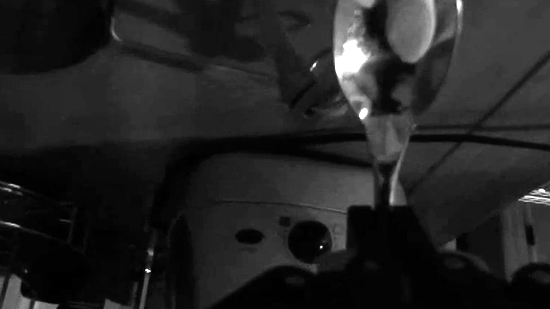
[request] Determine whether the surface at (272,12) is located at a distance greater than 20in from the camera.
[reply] No.
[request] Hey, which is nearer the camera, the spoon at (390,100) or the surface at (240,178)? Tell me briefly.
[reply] The spoon at (390,100), by the look of it.
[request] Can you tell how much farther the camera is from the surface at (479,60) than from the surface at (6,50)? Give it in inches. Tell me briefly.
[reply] The gap is 1.4in.
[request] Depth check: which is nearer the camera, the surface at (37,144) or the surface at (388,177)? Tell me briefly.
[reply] Going with the surface at (388,177).
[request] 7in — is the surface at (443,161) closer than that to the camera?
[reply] No.
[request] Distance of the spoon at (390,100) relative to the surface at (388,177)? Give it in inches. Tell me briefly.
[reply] They're about 0.9in apart.
